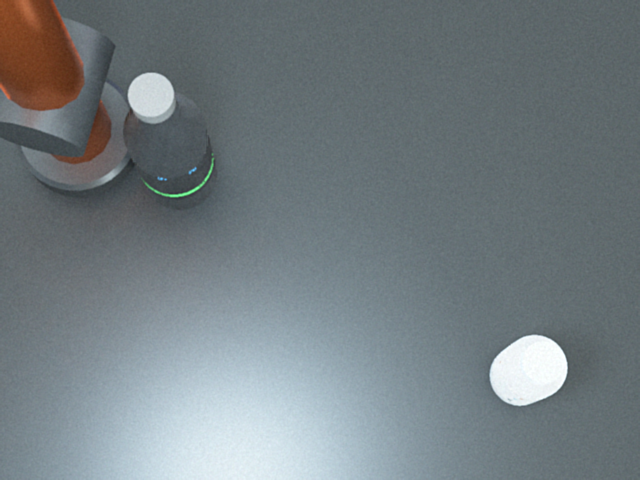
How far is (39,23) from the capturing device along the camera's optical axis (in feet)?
2.72

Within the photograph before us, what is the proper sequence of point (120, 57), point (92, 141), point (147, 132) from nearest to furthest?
1. point (147, 132)
2. point (92, 141)
3. point (120, 57)

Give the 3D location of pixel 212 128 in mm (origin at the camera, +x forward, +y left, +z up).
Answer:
(1162, 89, 92)

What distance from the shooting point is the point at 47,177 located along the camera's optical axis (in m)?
1.12

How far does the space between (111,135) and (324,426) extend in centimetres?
28.8

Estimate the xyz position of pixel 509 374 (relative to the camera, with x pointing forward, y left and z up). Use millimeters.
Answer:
(1043, -141, -100)

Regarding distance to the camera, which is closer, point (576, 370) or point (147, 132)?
point (147, 132)

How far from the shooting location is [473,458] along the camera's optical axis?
1.11 metres

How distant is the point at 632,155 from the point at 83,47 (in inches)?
18.32

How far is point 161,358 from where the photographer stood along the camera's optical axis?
1127 millimetres

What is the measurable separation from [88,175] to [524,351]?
371mm

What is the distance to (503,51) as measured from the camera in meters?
1.18

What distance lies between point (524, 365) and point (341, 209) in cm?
22.1

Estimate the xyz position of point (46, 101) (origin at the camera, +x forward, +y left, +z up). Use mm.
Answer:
(948, 185, 93)

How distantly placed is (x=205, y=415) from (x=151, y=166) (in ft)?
0.73

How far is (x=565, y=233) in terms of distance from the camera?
1.15 meters

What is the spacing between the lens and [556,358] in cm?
101.6

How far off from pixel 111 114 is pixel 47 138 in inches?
5.81

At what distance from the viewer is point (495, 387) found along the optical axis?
1.11 m

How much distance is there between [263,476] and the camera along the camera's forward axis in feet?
3.64

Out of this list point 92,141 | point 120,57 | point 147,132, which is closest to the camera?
point 147,132
